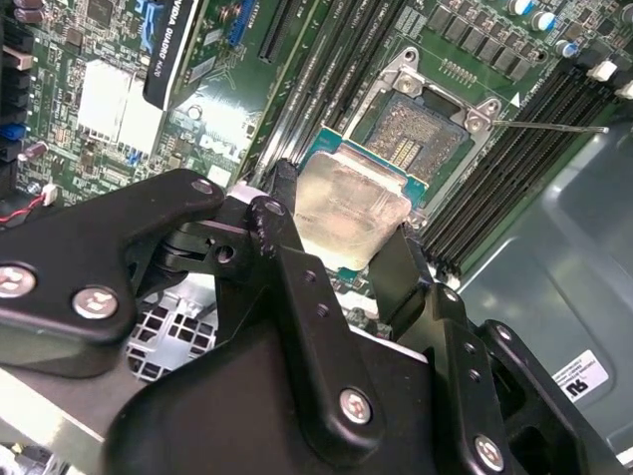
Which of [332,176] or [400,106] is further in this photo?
[400,106]

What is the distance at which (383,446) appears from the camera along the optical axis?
0.07m

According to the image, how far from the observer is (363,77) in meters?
0.21

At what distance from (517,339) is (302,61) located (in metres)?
0.17

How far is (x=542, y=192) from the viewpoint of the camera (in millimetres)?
249

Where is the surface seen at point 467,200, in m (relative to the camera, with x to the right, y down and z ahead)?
(0.097, -0.024, 0.254)

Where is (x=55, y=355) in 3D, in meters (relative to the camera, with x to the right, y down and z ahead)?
(-0.037, 0.017, 0.055)

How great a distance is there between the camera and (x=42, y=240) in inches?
2.53

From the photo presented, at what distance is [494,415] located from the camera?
0.08 meters

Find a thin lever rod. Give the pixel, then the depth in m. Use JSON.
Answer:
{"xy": [556, 128], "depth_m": 0.224}

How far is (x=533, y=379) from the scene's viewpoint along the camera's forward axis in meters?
0.10

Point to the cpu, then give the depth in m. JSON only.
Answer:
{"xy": [352, 204], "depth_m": 0.143}

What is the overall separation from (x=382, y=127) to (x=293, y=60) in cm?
6.7

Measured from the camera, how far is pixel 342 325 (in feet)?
0.25

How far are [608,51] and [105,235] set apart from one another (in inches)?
9.66

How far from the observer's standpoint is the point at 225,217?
108 millimetres

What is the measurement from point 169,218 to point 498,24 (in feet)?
0.64

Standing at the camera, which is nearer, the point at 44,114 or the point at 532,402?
the point at 532,402

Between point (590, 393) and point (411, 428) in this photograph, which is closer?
point (411, 428)
